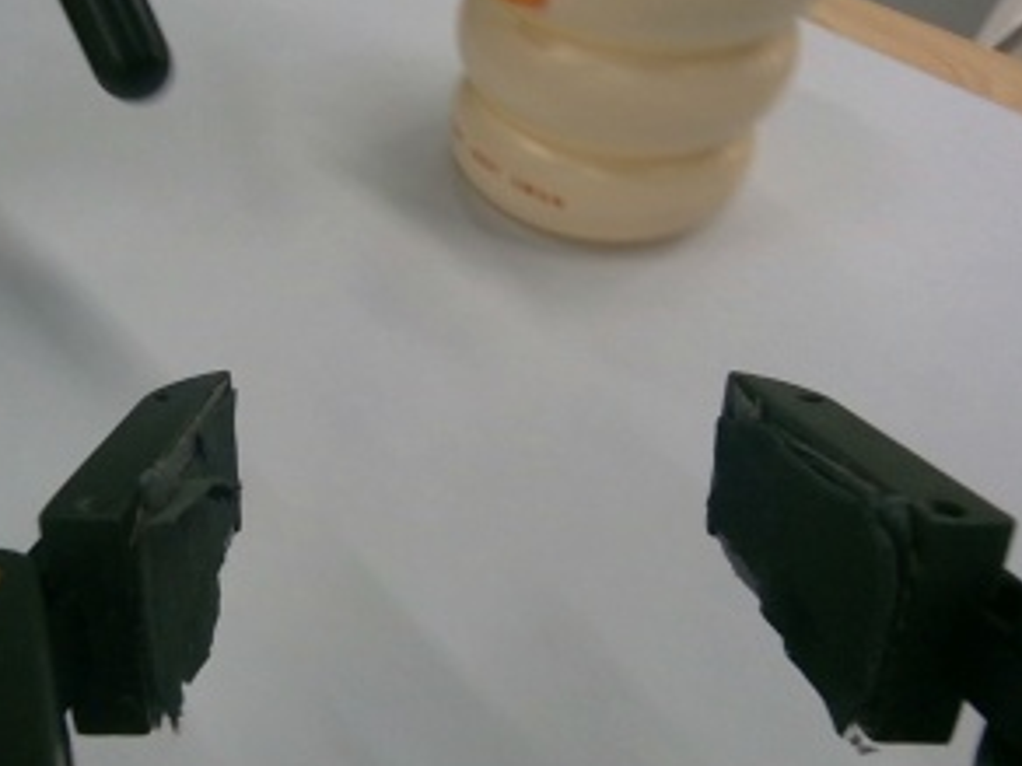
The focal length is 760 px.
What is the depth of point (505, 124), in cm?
23.2
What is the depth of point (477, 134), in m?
0.241
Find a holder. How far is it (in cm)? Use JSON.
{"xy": [624, 120], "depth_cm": 20.8}
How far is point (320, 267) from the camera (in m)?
0.241
